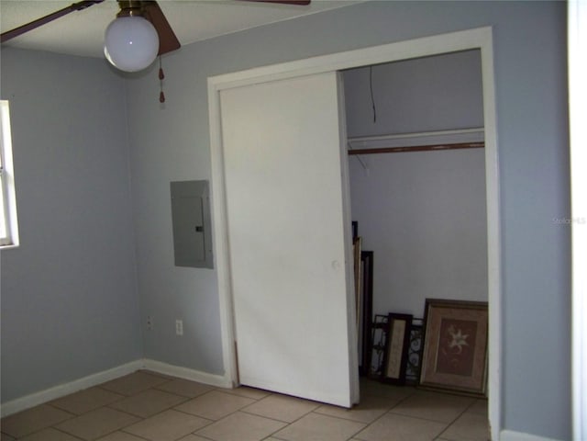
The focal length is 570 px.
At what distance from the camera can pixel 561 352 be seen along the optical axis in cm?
283

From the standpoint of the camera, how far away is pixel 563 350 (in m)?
2.82

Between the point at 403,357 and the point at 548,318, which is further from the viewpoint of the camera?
the point at 403,357

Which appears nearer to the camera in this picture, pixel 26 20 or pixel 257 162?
pixel 26 20

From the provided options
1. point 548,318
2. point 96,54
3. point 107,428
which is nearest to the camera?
point 548,318

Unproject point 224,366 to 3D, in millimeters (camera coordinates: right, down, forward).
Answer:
(-492, 1033, 4078)

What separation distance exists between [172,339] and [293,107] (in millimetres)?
2005

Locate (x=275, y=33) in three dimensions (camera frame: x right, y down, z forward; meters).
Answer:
(-0.11, -1.18, 3.62)

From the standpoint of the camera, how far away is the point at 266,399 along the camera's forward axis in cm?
381

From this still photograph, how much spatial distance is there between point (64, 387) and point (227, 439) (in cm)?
148

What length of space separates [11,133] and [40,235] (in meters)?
0.70

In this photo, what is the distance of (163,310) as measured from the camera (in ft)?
14.5

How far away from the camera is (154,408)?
3.77m

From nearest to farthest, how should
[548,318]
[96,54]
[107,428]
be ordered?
1. [548,318]
2. [107,428]
3. [96,54]

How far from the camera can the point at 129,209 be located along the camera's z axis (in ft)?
14.8

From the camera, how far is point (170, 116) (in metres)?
4.21

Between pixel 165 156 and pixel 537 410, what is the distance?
295cm

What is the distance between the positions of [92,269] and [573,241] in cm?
339

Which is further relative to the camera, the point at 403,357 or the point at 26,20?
the point at 403,357

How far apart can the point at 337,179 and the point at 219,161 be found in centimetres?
93

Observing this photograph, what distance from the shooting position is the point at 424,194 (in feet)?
13.2

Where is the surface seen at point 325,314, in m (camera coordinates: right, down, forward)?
(0.20, 0.59, 3.60)

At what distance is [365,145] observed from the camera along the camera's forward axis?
4.24 metres
